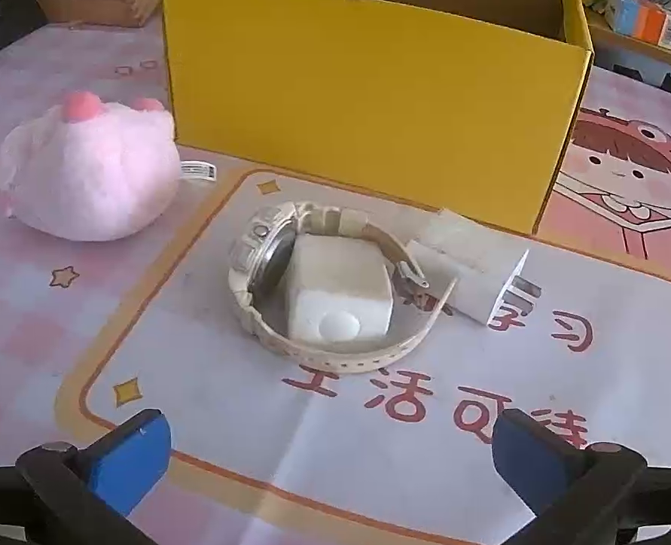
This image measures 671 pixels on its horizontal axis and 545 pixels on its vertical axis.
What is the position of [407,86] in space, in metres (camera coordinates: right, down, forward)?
(0.037, -0.096, 0.279)

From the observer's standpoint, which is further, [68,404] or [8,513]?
[68,404]

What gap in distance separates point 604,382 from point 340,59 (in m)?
0.210

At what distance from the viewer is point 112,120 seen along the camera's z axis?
9.53 inches

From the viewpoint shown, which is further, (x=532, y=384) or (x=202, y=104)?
(x=202, y=104)

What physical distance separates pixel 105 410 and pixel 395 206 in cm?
19.6

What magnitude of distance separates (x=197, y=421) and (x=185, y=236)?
0.380 feet

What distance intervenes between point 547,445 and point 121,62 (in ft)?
1.593

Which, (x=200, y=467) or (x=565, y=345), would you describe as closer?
(x=200, y=467)

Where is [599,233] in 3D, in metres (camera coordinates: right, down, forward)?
(0.165, -0.025, 0.325)

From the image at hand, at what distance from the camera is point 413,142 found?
0.988ft

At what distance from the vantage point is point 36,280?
0.877 feet

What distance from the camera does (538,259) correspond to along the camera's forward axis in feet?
0.994

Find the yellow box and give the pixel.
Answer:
[369, 90]

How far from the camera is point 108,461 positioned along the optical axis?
0.300 ft

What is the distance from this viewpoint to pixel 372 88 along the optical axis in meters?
0.286

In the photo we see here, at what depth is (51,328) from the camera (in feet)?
0.807

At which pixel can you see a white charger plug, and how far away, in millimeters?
(487, 272), 253 millimeters

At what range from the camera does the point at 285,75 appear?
0.299 meters
